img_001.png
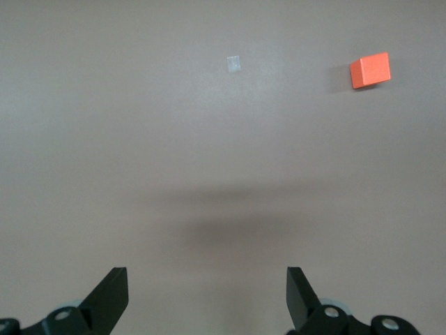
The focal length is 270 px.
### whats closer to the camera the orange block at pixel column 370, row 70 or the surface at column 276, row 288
the orange block at pixel column 370, row 70

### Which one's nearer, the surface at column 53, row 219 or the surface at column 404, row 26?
The surface at column 404, row 26 sits closer.

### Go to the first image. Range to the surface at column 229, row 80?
54.3 cm or so.

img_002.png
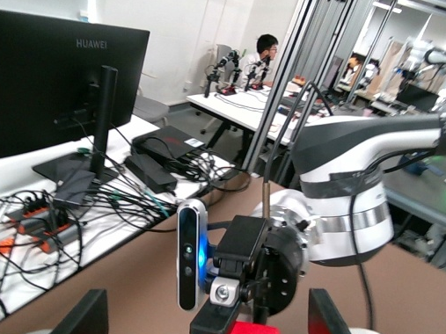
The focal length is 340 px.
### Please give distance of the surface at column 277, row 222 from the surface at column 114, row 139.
Estimated: 98.4 cm.

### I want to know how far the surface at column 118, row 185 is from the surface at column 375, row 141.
About 76.8 cm apart.

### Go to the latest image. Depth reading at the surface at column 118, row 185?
Maybe 103.6 cm.

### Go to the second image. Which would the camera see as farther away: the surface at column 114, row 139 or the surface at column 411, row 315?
The surface at column 114, row 139 lies farther out.

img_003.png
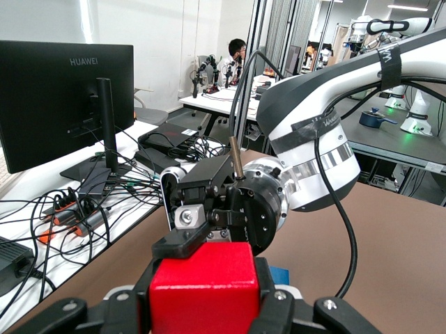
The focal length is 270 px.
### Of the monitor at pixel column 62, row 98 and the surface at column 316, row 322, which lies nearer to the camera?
The surface at column 316, row 322 is nearer.

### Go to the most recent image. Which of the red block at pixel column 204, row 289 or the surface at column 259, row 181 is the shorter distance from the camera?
The red block at pixel column 204, row 289 is nearer.

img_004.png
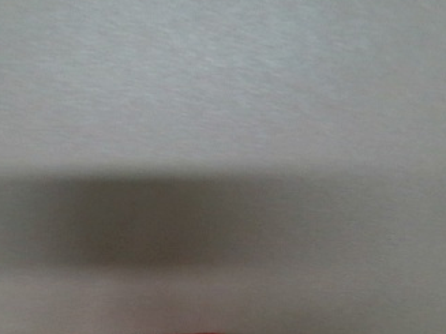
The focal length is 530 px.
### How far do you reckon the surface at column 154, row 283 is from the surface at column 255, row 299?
Just about 3.1 cm.

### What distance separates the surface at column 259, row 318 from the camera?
Depth: 16.2 cm.

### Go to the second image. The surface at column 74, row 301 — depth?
Looks like 64.6 cm.

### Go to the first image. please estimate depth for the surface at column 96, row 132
I'd say 57.1 cm.

